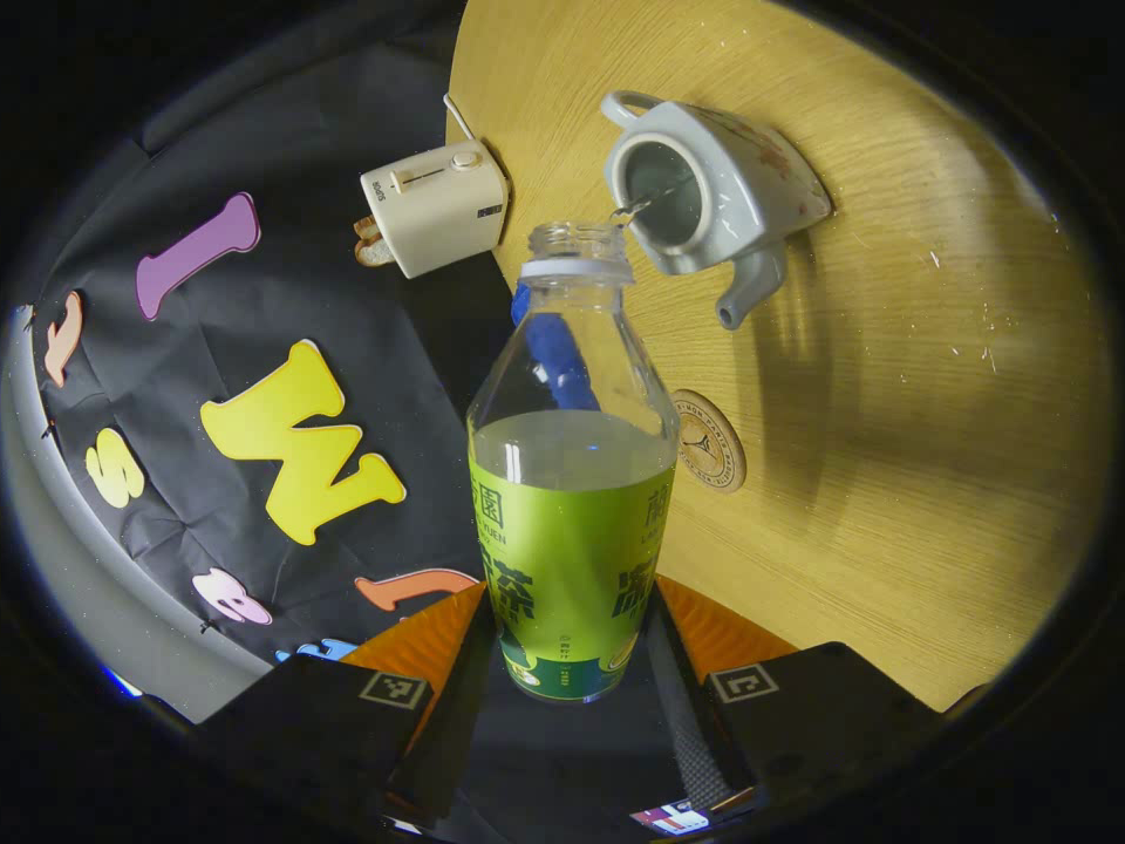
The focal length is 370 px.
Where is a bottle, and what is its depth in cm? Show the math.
Pixel: (571, 420)
Endpoints: (470, 463), (674, 463)
Apparent size = 674 − 470 = 204 px
Physical size ≈ 5.1 cm
Depth = focal length × physical size ÷ apparent size = 370 × 5.1 ÷ 204 = 9.2 cm
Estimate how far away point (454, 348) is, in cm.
53.5
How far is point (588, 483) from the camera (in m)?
0.083
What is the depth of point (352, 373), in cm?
50.2
